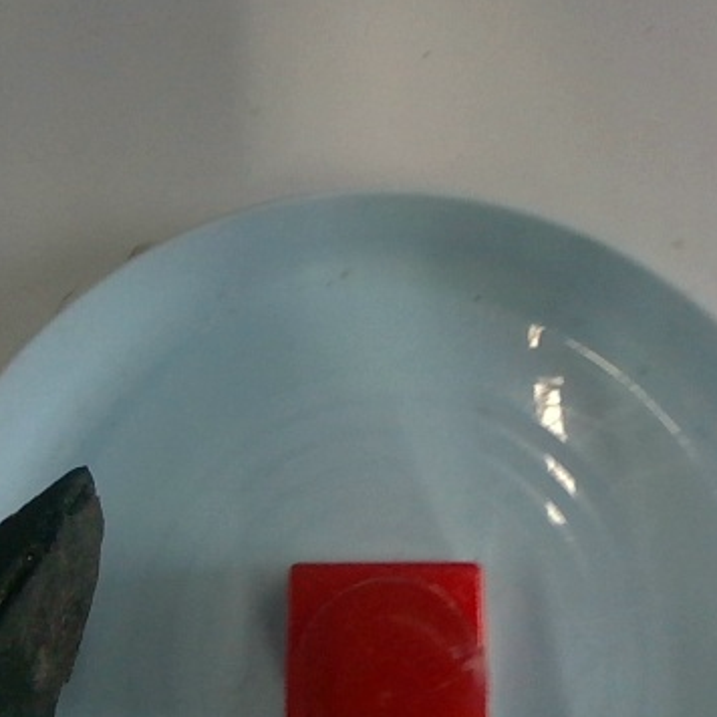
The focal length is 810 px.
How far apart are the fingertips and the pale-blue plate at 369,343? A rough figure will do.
I estimate 8 centimetres.

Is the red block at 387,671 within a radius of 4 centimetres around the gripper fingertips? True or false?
True

